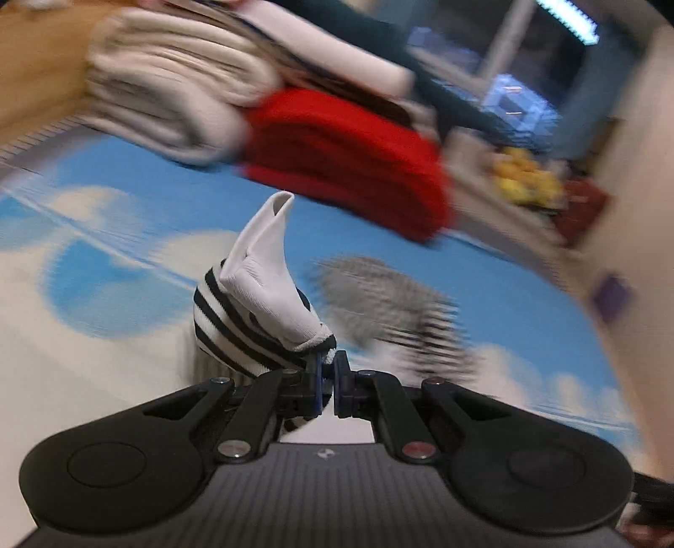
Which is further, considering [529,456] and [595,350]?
[595,350]

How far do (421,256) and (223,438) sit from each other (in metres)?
0.762

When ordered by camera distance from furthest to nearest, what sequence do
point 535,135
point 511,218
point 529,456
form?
point 535,135
point 511,218
point 529,456

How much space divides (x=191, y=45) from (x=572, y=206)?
71.53 inches

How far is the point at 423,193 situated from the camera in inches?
28.46

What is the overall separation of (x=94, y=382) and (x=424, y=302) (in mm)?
505

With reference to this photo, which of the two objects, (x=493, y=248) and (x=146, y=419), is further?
(x=493, y=248)

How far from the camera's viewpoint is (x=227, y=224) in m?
0.582

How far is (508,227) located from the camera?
1326 millimetres

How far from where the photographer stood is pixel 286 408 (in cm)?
9.7

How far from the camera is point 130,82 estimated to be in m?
0.572

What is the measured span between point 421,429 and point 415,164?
70.4cm

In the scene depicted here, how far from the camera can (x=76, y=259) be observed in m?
0.378

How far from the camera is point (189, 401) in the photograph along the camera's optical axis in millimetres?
81

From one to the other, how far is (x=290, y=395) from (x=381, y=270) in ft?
1.664

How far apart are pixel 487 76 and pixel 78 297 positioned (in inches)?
92.68

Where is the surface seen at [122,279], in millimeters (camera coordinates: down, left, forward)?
(-9, 298, 396)

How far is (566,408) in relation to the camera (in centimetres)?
54.5

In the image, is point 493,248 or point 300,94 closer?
point 300,94

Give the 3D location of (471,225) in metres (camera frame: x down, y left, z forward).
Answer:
(-0.232, -0.552, 1.152)

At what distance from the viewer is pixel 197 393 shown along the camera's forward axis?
0.085 m

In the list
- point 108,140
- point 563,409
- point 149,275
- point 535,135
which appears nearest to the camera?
point 149,275

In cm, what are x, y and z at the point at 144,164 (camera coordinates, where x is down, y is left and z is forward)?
(-28.6, 43.5, 63.0)
